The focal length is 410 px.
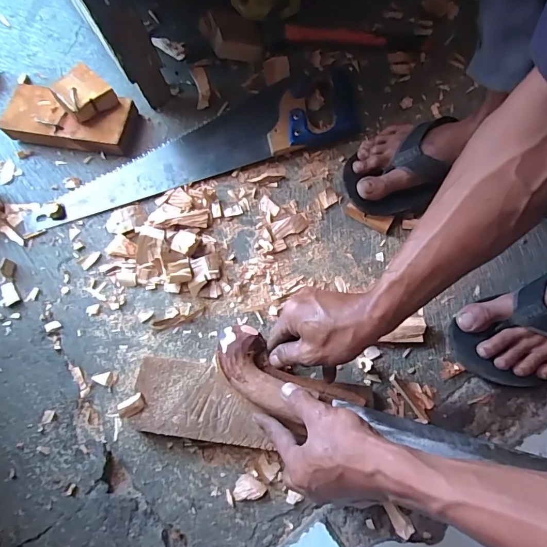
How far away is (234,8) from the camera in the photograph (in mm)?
631

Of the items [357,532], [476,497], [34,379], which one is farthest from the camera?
[34,379]

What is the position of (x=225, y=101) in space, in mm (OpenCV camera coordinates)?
(-72, -257, 606)

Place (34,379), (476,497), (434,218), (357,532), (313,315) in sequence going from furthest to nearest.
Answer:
(34,379) > (357,532) > (313,315) > (434,218) > (476,497)

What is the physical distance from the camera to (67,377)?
521 millimetres

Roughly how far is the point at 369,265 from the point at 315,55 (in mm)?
342

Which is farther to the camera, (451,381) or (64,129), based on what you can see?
(64,129)

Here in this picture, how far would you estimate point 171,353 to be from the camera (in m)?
0.52

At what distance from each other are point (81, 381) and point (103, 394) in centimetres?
3.3

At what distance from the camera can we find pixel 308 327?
389 mm

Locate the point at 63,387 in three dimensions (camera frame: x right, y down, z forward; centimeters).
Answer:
(-25.6, 13.8, 51.7)

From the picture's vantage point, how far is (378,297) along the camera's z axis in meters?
0.37

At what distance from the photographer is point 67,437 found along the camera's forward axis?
503mm

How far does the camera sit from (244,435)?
470 mm

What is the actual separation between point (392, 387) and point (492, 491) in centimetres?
22.5

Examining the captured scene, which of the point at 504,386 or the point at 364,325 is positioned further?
the point at 504,386

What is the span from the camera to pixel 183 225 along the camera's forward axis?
1.806ft

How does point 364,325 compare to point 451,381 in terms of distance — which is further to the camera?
point 451,381

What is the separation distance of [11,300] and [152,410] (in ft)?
0.80

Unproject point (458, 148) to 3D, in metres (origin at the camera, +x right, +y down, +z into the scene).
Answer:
(0.224, -0.151, 0.484)

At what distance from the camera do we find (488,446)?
1.381 feet

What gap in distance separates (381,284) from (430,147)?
0.23 meters

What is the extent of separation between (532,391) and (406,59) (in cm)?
49.3
